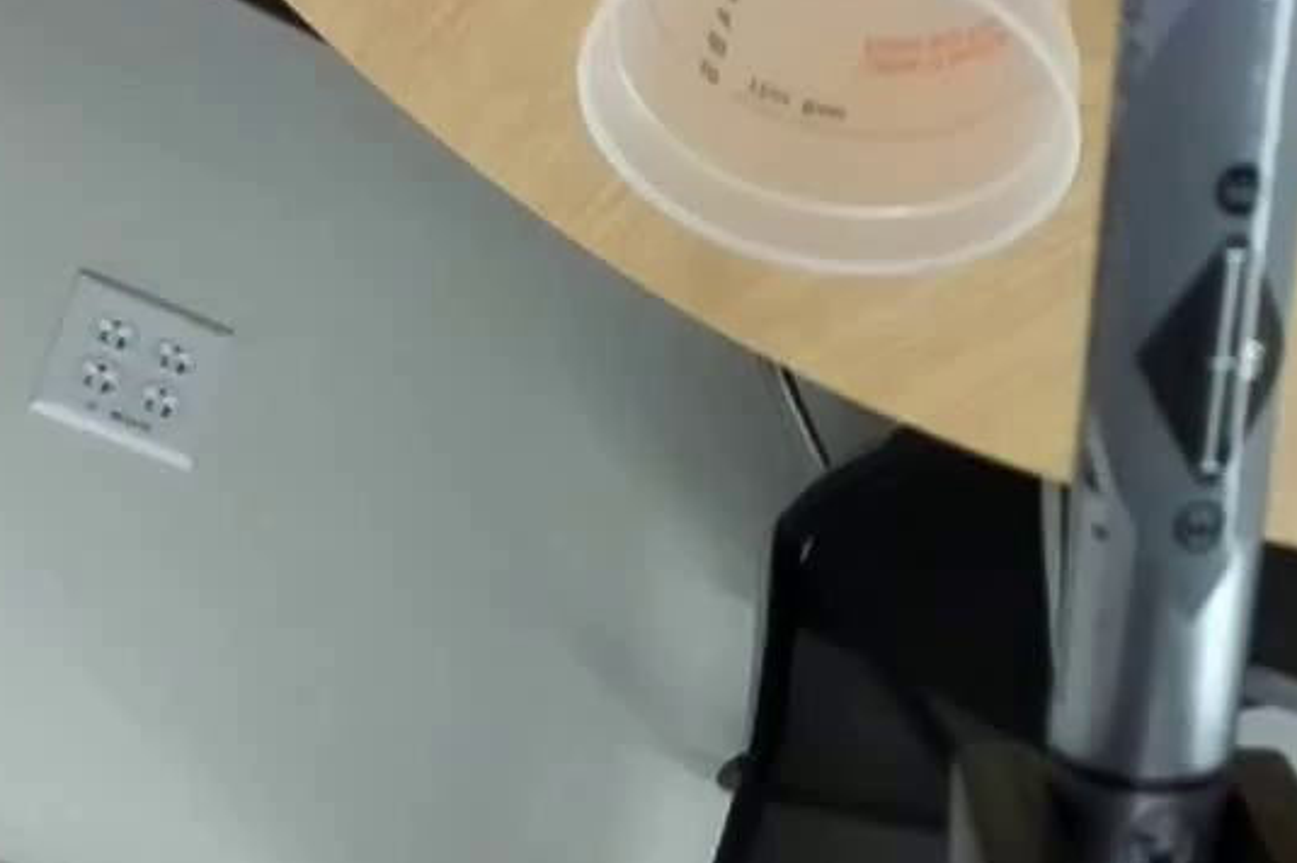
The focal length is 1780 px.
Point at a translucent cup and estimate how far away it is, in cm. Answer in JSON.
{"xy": [830, 69], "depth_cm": 37.2}
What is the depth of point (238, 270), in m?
1.349
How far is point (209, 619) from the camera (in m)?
1.292
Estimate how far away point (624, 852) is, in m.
1.451
